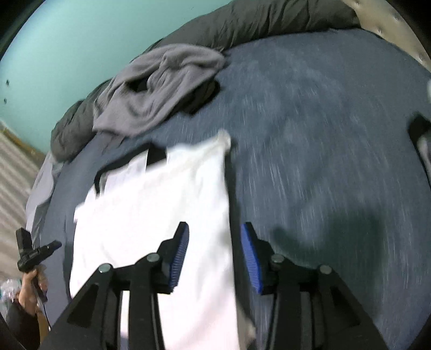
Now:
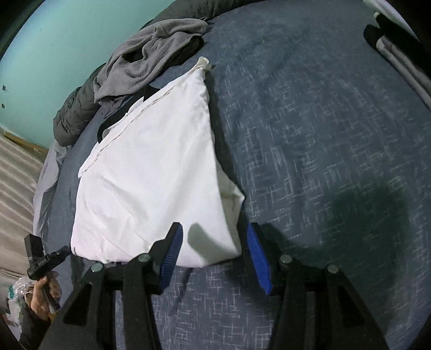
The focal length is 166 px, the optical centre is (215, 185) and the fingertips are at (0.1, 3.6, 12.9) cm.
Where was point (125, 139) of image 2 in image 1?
[126, 208]
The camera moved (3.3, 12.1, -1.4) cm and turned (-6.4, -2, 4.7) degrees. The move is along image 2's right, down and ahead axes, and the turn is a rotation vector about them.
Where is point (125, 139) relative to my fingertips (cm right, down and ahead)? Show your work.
Same point in image 1: (126, 208)
Lens distortion: too large to triangulate
Estimated depth ~ 26.4 cm
Right of the camera ~ -16.6 cm
Down from the camera ~ -8.5 cm
Offset = (right, down, depth) - fingertips = (-16.6, -8.5, 26.4) - (0.1, 3.6, 12.9) = (-16.7, -12.1, 13.5) cm
Between the fingers? no
